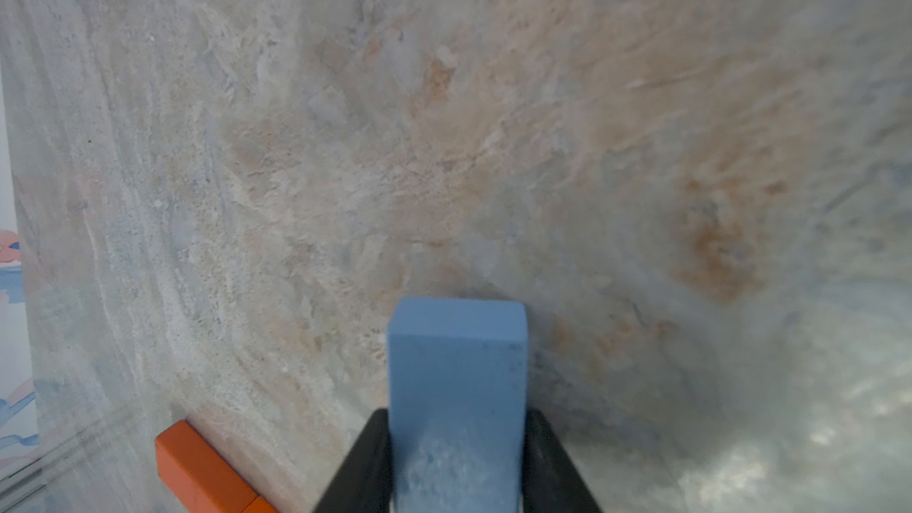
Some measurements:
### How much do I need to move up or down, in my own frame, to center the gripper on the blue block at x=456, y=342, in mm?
up: 32

